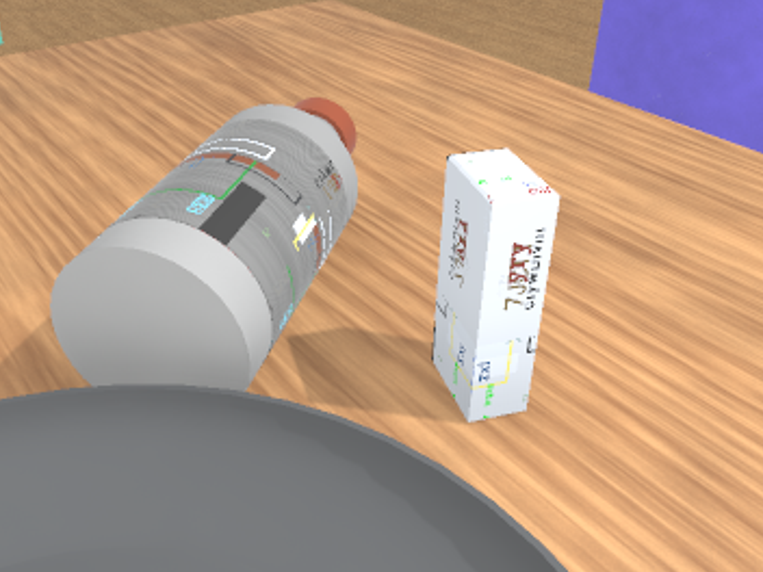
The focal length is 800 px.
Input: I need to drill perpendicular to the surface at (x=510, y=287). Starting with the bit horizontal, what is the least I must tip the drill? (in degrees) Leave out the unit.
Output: 0
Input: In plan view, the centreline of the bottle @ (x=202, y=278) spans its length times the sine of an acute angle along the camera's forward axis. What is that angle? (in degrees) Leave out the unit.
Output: 76
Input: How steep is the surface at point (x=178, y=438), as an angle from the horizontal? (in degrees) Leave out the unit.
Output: 45
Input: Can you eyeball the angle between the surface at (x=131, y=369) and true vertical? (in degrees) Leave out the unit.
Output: 0
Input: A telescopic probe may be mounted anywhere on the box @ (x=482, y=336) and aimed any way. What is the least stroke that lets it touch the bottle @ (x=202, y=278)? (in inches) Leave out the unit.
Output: 1.5
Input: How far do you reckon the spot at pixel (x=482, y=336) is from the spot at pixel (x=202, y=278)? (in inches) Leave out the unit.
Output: 2.8
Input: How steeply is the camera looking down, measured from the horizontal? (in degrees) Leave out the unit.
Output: 34
